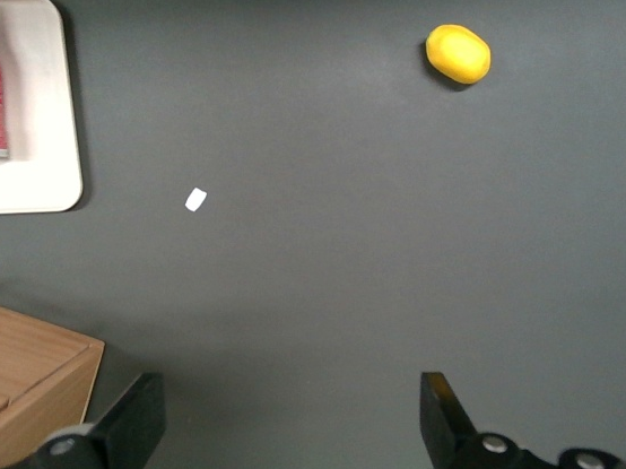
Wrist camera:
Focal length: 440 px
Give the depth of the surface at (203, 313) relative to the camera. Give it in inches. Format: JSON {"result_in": 23.3}
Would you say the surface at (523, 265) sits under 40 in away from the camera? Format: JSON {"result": true}
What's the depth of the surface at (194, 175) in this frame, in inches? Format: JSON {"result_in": 22.2}
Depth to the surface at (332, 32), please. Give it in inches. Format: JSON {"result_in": 21.1}
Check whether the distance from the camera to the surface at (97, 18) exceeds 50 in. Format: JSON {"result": false}
